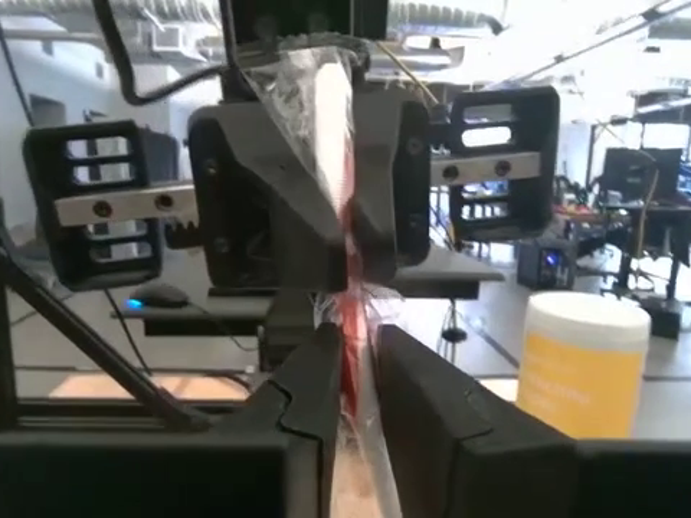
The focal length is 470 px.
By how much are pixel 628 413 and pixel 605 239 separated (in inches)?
176.18

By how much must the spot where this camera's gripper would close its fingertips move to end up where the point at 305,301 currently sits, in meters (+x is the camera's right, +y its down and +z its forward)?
(-0.054, 0.033, 0.457)

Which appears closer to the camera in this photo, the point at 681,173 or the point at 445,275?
the point at 445,275

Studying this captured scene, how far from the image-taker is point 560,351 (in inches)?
17.33

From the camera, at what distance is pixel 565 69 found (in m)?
4.972

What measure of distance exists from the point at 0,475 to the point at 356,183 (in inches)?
3.70

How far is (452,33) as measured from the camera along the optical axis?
490.6 centimetres

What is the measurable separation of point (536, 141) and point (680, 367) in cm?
354.9

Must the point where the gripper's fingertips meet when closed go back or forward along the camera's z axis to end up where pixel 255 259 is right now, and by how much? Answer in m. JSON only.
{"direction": "forward", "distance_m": 0.044}

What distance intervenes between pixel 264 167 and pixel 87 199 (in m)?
0.068

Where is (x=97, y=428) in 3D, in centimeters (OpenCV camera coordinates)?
(-30.3, 20.7, 55.0)

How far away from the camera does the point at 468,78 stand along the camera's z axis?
198.18 inches

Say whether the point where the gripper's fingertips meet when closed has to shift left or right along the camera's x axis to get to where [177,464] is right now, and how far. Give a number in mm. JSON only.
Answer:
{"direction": "left", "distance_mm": 17}

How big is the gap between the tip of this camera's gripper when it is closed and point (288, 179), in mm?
47

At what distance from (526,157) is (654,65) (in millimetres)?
6042

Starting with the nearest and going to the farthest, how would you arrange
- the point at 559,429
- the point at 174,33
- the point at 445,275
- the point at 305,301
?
the point at 559,429
the point at 305,301
the point at 445,275
the point at 174,33

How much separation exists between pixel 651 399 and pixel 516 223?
2.991 meters

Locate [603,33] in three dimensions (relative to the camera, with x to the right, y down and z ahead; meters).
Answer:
(2.490, -2.176, 4.608)

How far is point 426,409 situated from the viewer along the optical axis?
71 mm

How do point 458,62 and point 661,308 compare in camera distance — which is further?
point 458,62

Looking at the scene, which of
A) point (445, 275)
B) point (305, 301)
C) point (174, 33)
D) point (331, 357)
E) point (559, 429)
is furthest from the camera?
point (174, 33)

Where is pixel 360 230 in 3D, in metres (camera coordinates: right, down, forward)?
(0.003, -0.006, 0.104)

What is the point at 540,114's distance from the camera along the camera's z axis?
17.8 centimetres

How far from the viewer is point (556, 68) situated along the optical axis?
195.51 inches

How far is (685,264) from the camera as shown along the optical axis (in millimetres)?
4104

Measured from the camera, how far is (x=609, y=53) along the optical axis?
4935mm
